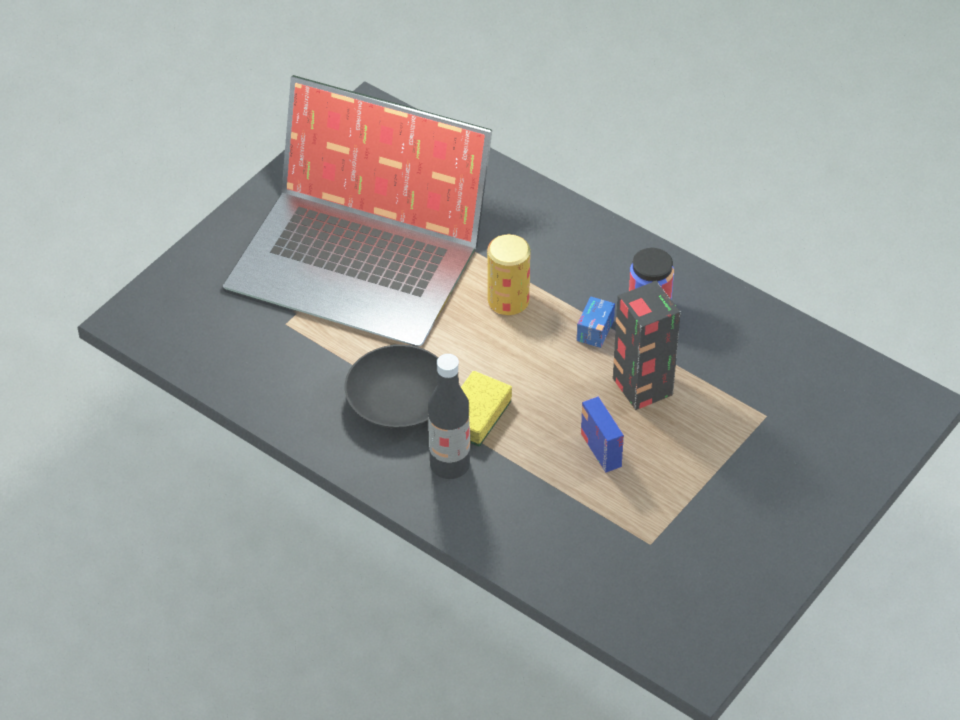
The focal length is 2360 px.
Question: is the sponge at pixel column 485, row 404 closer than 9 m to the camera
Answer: Yes.

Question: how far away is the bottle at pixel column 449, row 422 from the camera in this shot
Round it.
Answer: ~3.4 m.

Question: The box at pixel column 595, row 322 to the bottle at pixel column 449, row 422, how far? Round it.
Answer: ~0.4 m.

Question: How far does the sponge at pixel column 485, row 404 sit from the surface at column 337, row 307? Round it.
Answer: ~0.3 m.

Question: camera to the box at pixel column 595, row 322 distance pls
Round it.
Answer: ~3.6 m.

